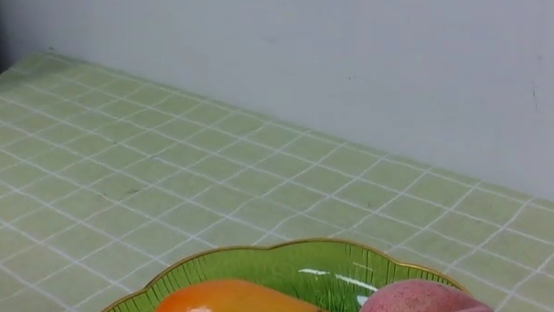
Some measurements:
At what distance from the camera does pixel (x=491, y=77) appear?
I'd say 68.3 cm.
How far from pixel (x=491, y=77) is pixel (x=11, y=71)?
I get 62.0 cm.
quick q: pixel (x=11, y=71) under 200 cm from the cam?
Yes
